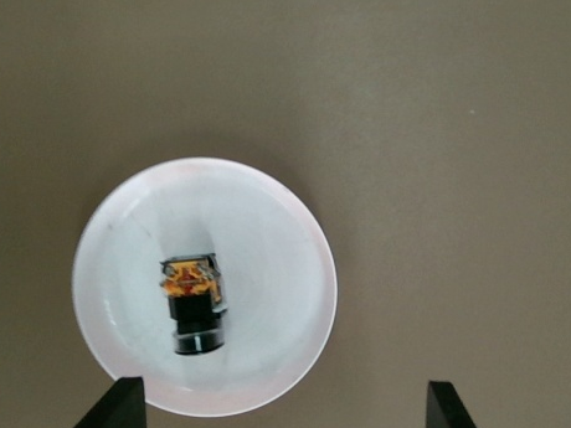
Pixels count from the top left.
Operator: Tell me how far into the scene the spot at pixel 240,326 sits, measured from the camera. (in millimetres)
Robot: 359
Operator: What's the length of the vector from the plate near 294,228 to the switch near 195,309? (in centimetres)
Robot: 8.8
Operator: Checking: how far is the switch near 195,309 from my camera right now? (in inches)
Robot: 13.0
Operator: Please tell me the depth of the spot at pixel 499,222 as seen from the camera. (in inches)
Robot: 13.5
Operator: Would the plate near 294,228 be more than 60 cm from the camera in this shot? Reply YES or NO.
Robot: NO
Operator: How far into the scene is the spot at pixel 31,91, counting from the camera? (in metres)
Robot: 0.357
